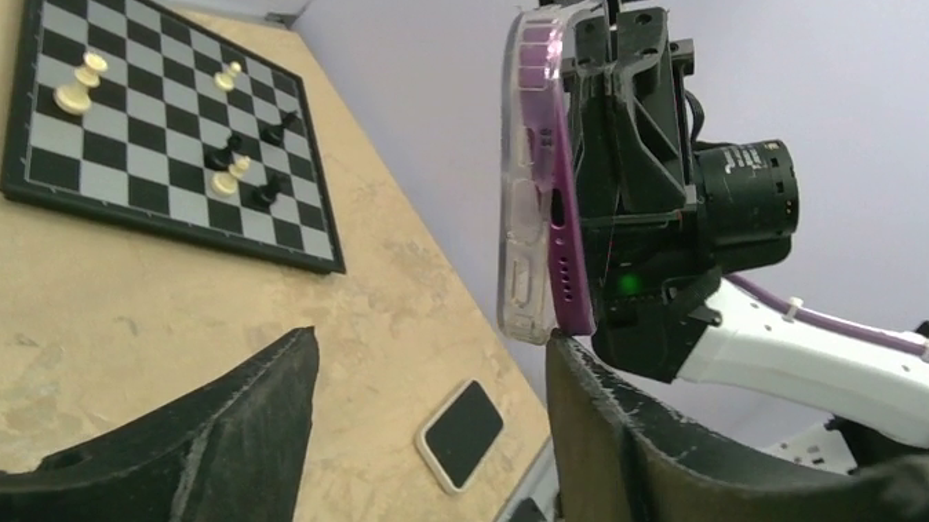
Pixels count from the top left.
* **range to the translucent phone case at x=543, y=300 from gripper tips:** 34 millimetres.
